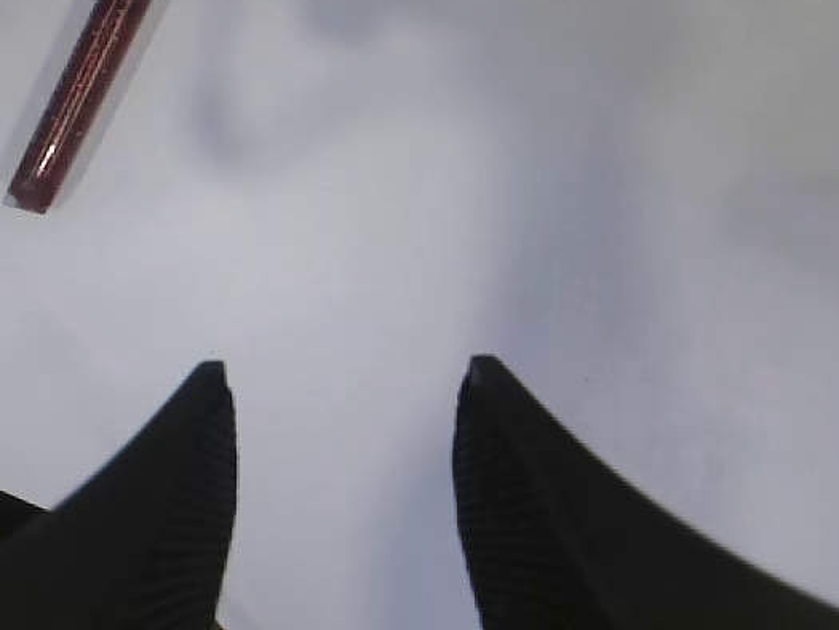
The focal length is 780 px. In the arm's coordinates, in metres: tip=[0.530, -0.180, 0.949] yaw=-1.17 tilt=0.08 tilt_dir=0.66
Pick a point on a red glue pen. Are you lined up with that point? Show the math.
Red glue pen: at (109, 31)
Going straight down, the gripper lands at: (341, 136)
Error right in the image ≈ -0.072 m
Error up in the image ≈ 0.034 m
Image right, in the arm's axes = (cos(yaw), sin(yaw)) = (cos(-1.17), sin(-1.17)) = (0.390, -0.921)
Image up, in the arm's axes = (-sin(yaw), cos(yaw)) = (0.921, 0.390)
Move = error right · image right + error up · image up = -0.072 · (0.390, -0.921) + 0.034 · (0.921, 0.390) = (0.003, 0.080) m
Target = tip + move = (0.530, -0.180) + (0.003, 0.080) = (0.533, -0.100) m
Length of the move = √(0.003² + 0.080²) = 0.080 m
Lined up (within 0.02 m)? 0.080 ≥ 0.02, so no
